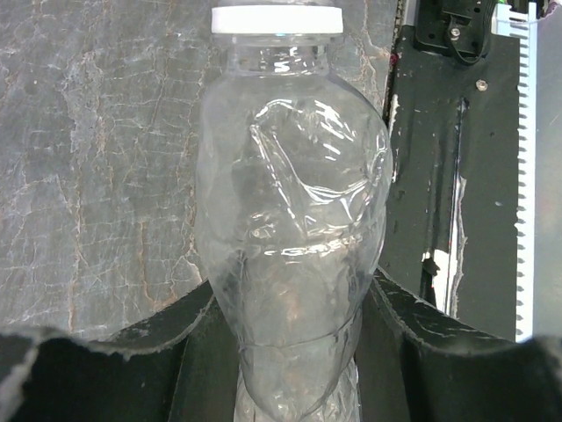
* **farther target (point (415, 333), point (407, 90)):** Point (407, 90).
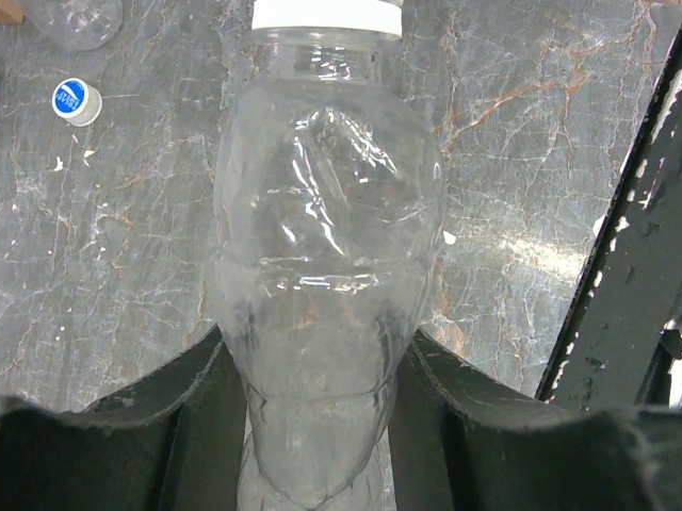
* **farther target (point (654, 100), point (337, 327)):** Point (654, 100).
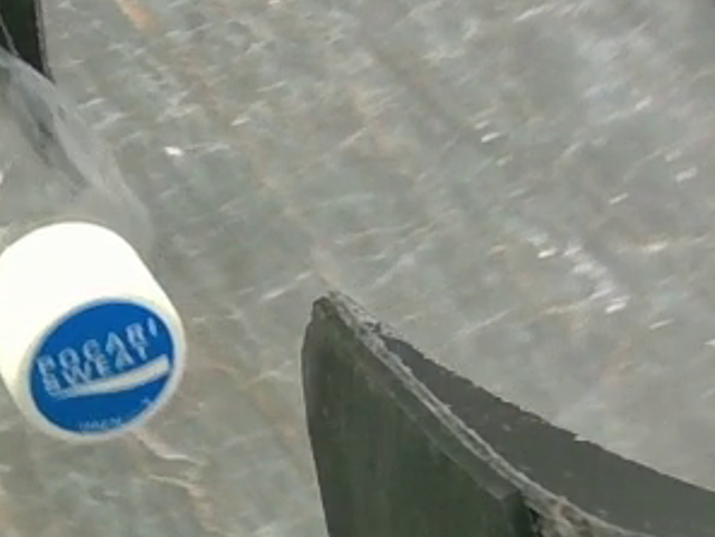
* **farther target (point (285, 44), point (391, 372)):** Point (285, 44).
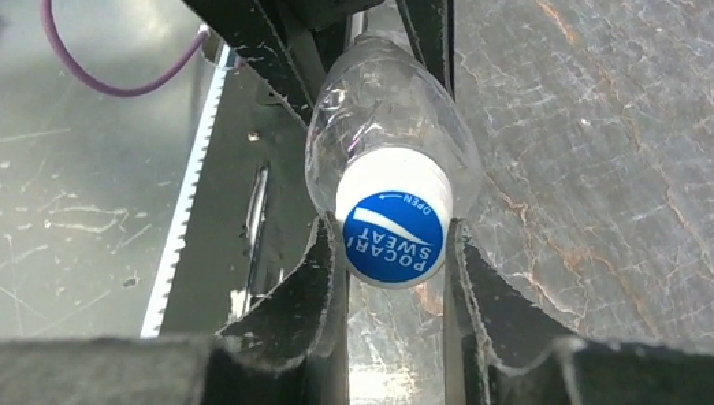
* **farther target (point (315, 246), point (605, 112)):** Point (605, 112).
